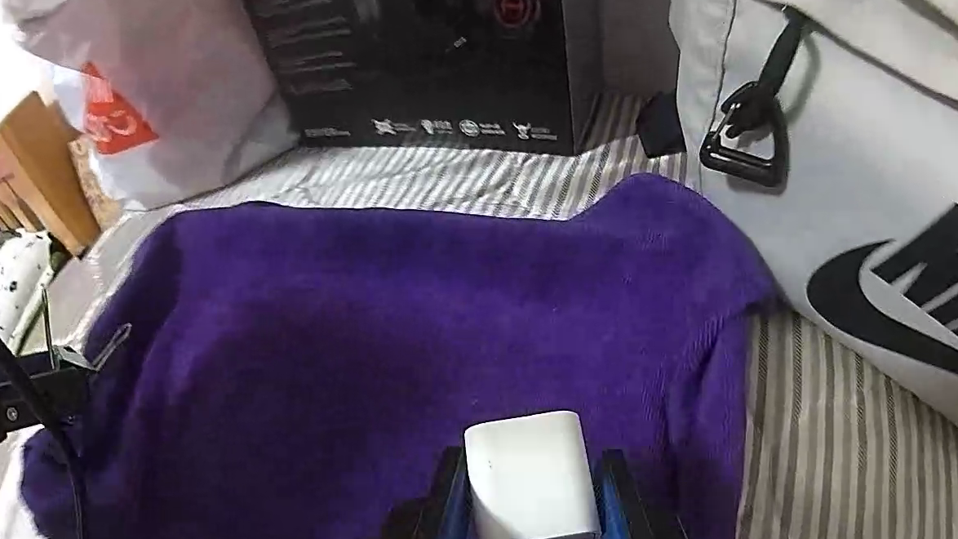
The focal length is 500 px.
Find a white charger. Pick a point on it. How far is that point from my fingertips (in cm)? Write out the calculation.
Where the fingertips would meet: pixel (538, 473), depth: about 12.9 cm
White charger: pixel (530, 474), depth: about 10.4 cm
Forward = object depth - fingertip depth = 10.4 - 12.9 = -2.5 cm
Right of the fingertips: about -0.2 cm
Down from the fingertips: about -0.7 cm
Distance = sqrt(forward^2 + right^2 + down^2) = sqrt((-2.5)^2 + (-0.2)^2 + (-0.7)^2) = 2.6 cm
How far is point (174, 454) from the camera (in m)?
0.197
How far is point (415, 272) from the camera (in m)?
0.229
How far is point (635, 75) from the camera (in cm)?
31.8
